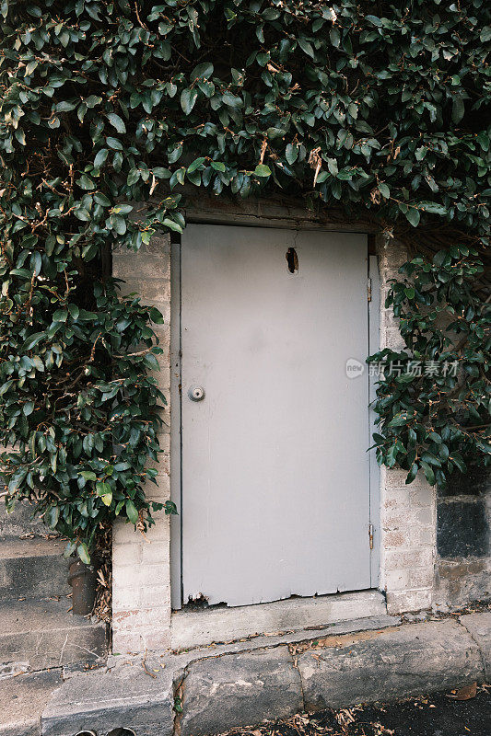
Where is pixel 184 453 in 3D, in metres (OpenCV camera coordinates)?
(-0.32, 0.44, 2.33)

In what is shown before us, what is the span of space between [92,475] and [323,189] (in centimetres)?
170

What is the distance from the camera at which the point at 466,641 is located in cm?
238

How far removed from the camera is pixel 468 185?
2.23 meters

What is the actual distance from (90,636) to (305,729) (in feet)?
3.62

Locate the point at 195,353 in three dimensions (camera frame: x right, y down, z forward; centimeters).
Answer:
(-26, -7, 233)

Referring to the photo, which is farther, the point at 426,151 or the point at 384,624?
the point at 384,624

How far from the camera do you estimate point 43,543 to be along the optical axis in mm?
2391

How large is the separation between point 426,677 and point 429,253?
2256mm

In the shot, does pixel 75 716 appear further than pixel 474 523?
No

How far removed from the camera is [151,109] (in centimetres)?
189

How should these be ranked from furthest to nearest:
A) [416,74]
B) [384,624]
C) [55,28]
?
1. [384,624]
2. [416,74]
3. [55,28]

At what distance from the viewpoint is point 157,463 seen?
2.23 metres

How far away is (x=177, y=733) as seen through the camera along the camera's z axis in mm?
1989

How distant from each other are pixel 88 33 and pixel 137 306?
1.20 m

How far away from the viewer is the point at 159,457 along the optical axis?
7.27 ft

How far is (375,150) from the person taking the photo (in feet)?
7.23

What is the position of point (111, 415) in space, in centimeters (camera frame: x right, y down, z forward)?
(-61, 22, 203)

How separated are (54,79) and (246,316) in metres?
1.31

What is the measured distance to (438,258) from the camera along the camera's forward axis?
90.9 inches

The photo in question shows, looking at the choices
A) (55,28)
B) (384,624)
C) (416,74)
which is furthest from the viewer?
(384,624)

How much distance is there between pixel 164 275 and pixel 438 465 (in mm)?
1711

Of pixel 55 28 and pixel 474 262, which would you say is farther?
pixel 474 262
